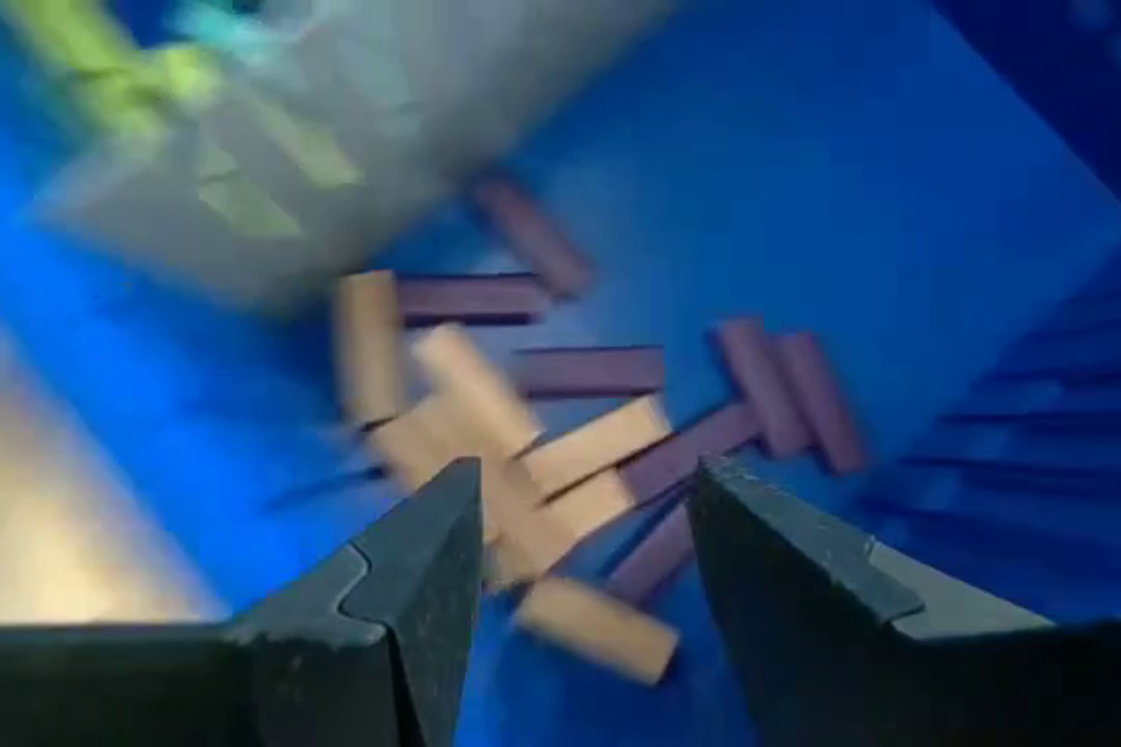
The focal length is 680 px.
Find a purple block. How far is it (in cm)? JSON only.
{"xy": [557, 372], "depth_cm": 34.5}
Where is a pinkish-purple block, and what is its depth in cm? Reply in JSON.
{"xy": [814, 384], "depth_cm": 34.3}
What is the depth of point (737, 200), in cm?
35.9
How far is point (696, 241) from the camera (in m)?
0.358
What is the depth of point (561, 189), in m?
0.360
